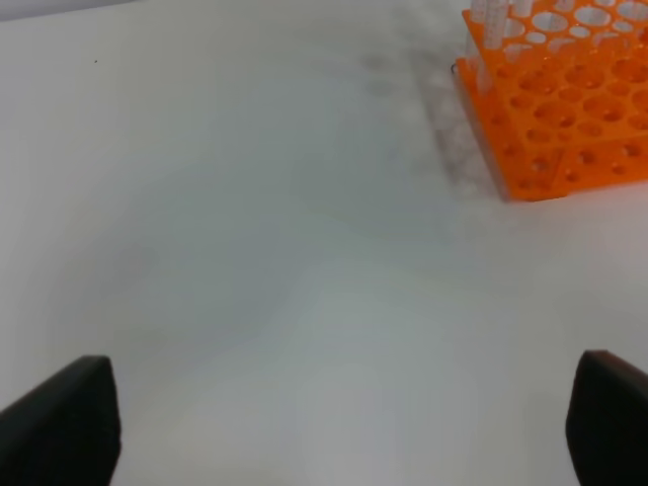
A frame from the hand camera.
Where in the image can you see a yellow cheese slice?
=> I can't answer that: there isn't a yellow cheese slice in the photo.
